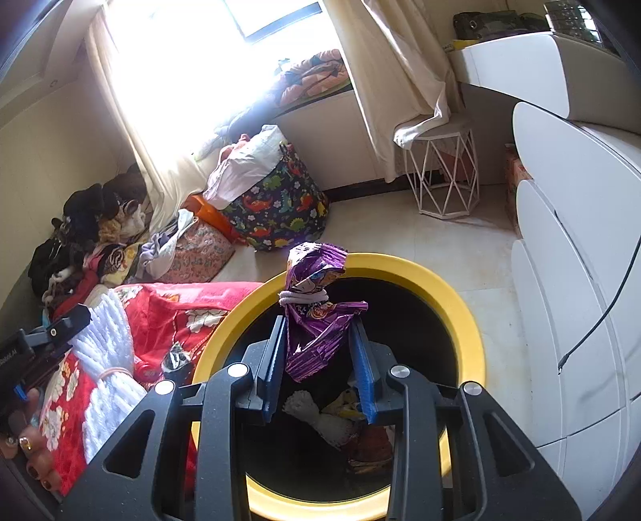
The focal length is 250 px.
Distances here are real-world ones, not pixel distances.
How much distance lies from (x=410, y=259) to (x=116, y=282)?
178.1 cm

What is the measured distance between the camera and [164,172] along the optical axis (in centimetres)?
141.9

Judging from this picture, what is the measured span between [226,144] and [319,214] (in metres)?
0.806

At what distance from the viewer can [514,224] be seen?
0.749 meters

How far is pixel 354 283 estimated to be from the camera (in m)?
0.269

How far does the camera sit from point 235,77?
4.153 feet

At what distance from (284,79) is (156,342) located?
52.74 inches

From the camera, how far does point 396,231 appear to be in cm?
108.5

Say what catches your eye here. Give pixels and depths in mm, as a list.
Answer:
- white wad (316, 412): 307 mm
- crumpled purple snack wrapper (313, 316): 119 mm

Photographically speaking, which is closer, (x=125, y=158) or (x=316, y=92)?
(x=316, y=92)

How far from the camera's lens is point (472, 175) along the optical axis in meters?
0.878

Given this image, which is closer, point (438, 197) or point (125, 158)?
point (438, 197)

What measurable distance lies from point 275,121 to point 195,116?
2.933ft

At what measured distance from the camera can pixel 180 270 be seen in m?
1.276

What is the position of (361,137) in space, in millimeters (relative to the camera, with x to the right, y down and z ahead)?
(218, -654, 1150)

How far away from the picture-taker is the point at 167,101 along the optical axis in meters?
1.418

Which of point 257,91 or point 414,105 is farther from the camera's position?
point 257,91

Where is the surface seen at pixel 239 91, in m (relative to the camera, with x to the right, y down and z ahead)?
(-0.552, -1.189, 1.331)
